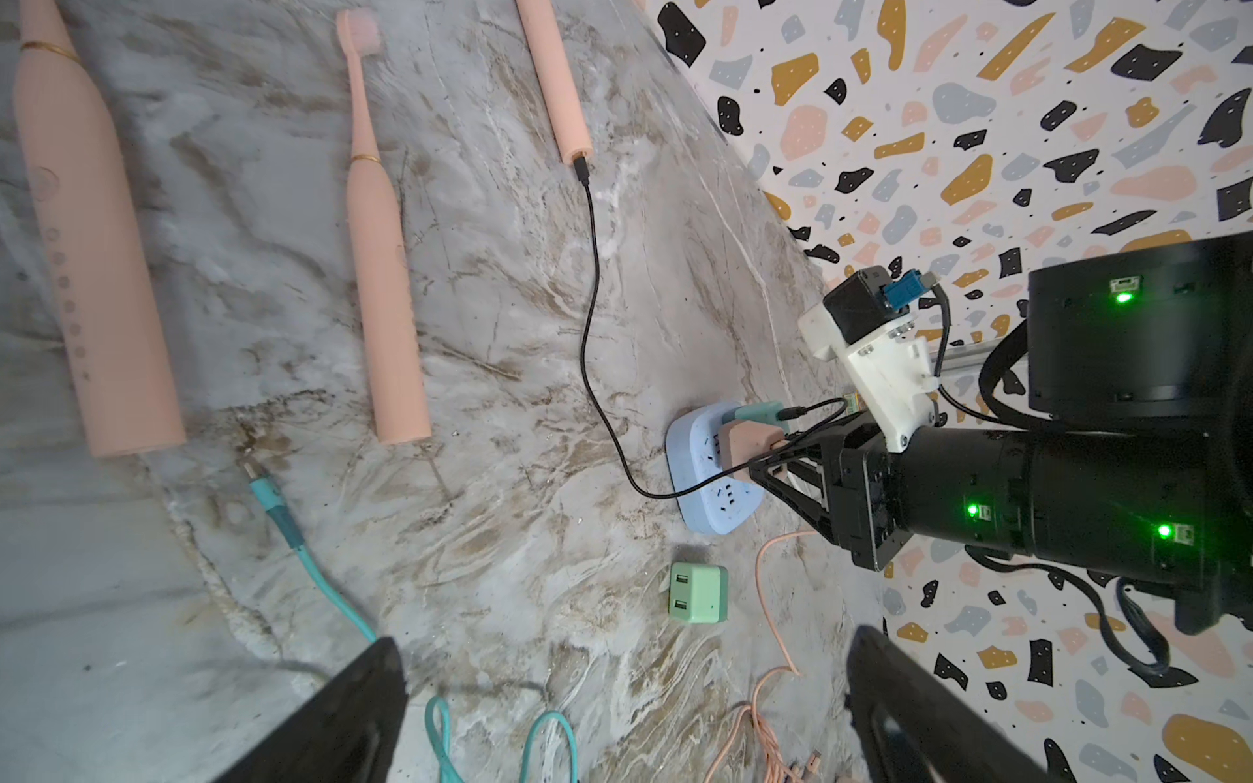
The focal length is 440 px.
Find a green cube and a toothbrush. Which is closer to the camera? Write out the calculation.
Green cube: pixel (698, 583), depth ~ 34.1 cm
Toothbrush: pixel (402, 417), depth ~ 21.7 cm
Comparison: 21.7 < 34.1
Closer: toothbrush
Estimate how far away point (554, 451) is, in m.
0.296
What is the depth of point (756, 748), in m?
0.404
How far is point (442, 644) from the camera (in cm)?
23.4
